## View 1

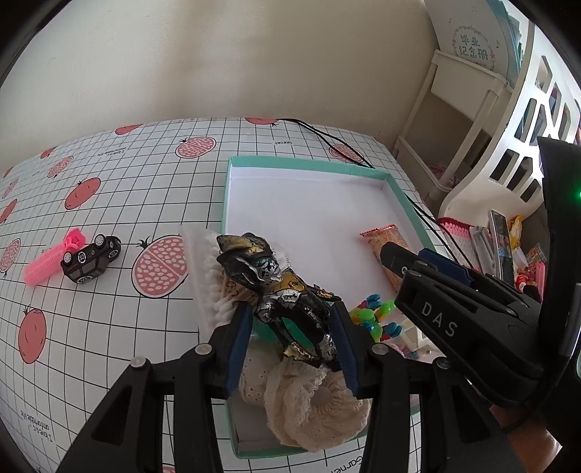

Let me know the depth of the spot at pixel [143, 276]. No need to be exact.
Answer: 18 cm
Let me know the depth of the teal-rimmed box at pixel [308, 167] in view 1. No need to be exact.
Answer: 28 cm
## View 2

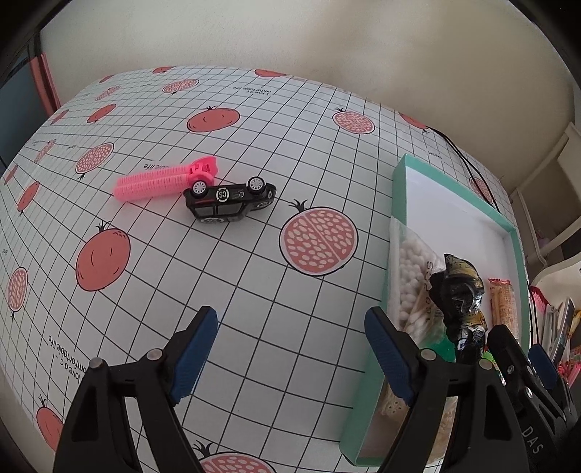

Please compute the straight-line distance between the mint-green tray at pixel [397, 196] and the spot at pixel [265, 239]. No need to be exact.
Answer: 14 cm
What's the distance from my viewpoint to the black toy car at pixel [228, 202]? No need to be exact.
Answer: 16 cm
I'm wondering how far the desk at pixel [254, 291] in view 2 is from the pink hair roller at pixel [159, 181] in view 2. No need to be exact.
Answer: 13 cm
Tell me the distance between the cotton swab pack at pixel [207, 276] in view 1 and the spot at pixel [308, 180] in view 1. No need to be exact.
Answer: 21 cm
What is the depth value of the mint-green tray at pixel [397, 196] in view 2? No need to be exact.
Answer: 20 cm
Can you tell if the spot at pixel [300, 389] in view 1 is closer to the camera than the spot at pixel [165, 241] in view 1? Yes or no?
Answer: Yes
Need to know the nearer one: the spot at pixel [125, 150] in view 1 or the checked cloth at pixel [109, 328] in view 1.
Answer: The checked cloth at pixel [109, 328] in view 1
